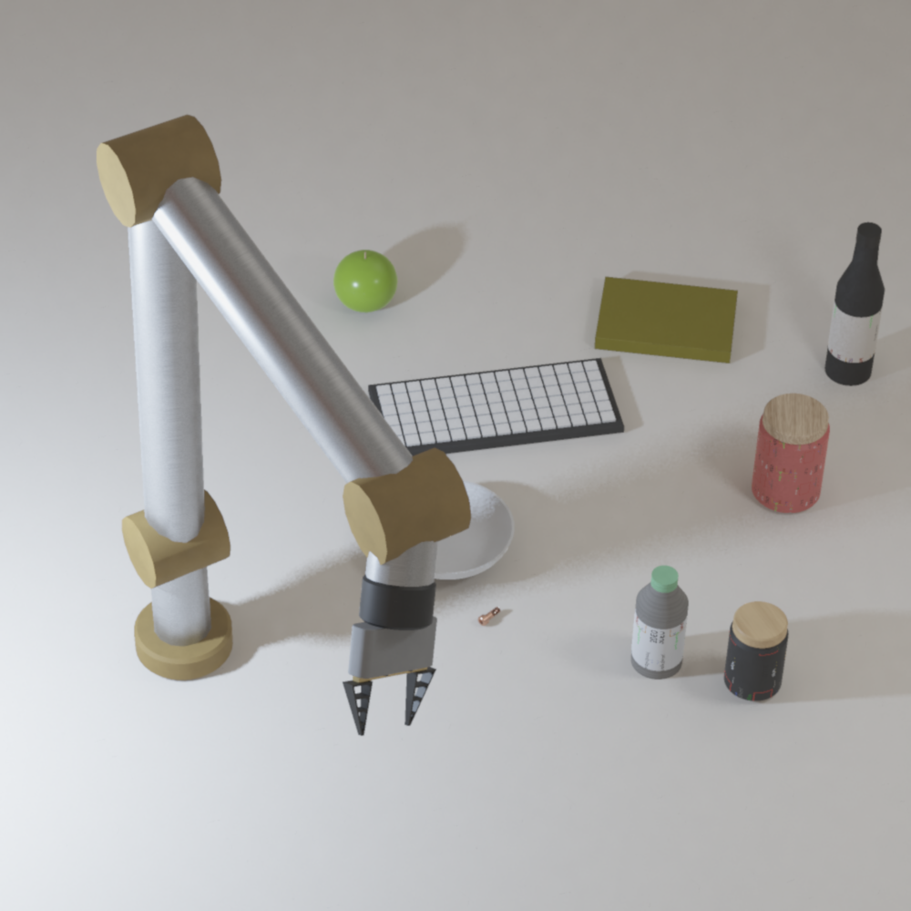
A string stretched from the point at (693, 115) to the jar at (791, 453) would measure 2.7 feet.
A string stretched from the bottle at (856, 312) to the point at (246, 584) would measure 2.7 feet.
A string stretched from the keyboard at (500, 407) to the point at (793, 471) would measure 1.3 feet.
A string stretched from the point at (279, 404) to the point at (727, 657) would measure 2.3 feet.
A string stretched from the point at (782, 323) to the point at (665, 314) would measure 0.5 feet.
